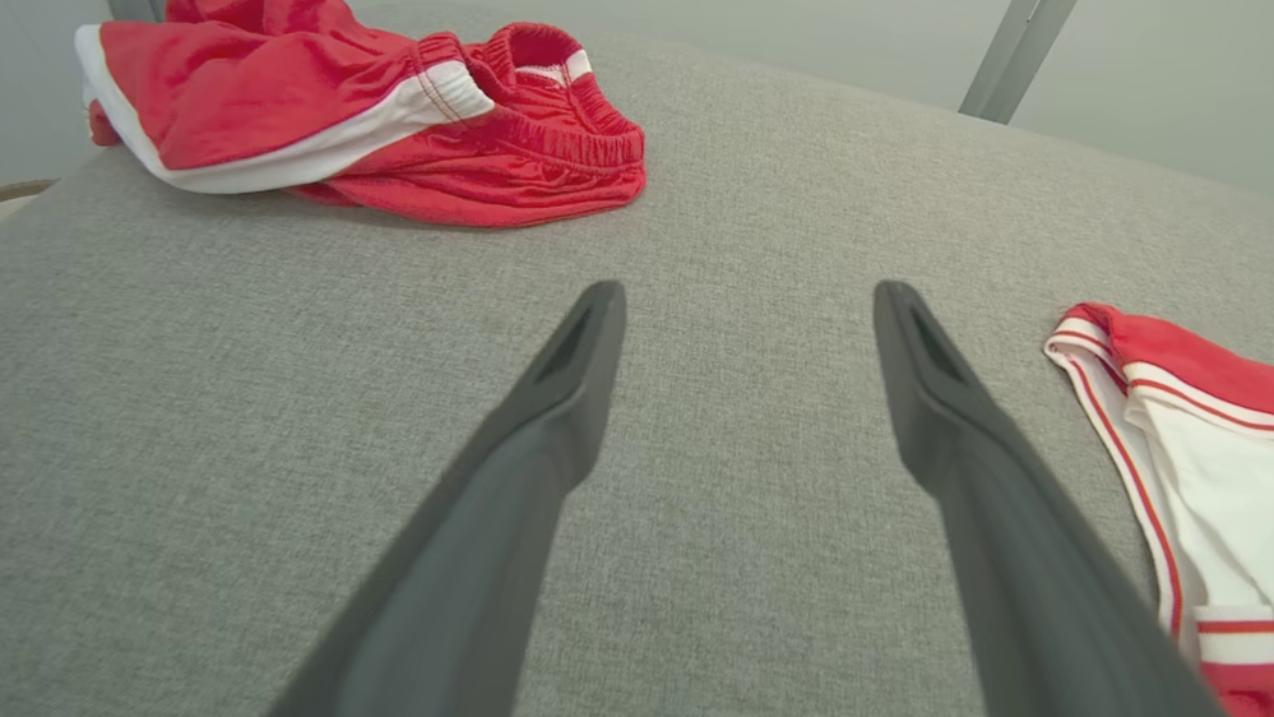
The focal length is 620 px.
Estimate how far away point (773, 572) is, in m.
0.191
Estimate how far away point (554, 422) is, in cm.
7.7
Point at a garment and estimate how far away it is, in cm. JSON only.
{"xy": [262, 97], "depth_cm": 23.8}
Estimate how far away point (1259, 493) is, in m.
0.227
